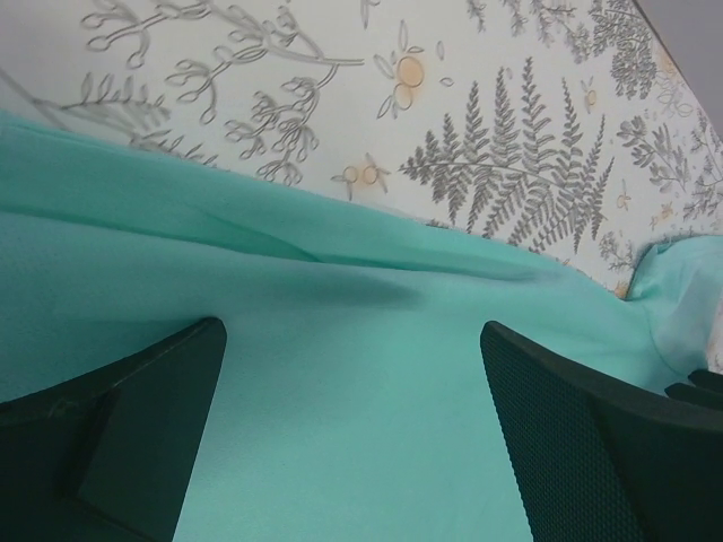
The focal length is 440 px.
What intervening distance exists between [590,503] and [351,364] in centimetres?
11.0

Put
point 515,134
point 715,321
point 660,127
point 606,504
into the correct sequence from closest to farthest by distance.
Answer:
point 606,504, point 515,134, point 660,127, point 715,321

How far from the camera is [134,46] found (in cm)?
12.3

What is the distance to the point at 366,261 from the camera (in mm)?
176

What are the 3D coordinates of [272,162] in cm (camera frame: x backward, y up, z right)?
(-15.2, 3.9, -2.7)

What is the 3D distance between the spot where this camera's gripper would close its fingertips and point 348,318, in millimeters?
25

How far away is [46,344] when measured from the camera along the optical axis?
4.87 inches

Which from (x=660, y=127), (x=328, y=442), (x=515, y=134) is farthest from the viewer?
(x=660, y=127)

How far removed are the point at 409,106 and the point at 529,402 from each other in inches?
4.80

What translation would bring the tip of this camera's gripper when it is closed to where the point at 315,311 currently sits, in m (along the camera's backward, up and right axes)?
(-0.017, 0.005, -0.012)

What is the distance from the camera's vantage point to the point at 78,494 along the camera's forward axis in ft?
0.238

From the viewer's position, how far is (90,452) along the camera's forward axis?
7.6 centimetres

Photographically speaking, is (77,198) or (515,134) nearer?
(77,198)

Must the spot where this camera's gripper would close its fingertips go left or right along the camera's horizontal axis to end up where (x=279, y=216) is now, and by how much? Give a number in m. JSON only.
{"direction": "left", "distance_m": 0.023}

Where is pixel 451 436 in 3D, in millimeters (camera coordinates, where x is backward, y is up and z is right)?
(-223, -81, 50)

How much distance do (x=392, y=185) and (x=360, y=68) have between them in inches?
1.79

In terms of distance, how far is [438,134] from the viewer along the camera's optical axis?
0.613ft

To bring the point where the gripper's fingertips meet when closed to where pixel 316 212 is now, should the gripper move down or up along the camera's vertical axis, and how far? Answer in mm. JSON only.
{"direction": "up", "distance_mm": 40}

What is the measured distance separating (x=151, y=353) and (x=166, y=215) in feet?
0.152

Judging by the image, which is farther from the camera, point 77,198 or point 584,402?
point 77,198

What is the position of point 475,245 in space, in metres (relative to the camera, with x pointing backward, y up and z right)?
(-0.206, 0.014, 0.057)

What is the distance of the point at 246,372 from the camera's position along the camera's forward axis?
0.157 metres

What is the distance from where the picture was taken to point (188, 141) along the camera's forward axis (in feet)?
0.446

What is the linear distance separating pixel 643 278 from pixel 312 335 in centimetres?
25.7

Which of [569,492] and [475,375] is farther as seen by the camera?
[475,375]

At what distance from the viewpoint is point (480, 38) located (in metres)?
0.188

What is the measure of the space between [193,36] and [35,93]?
4.6 cm
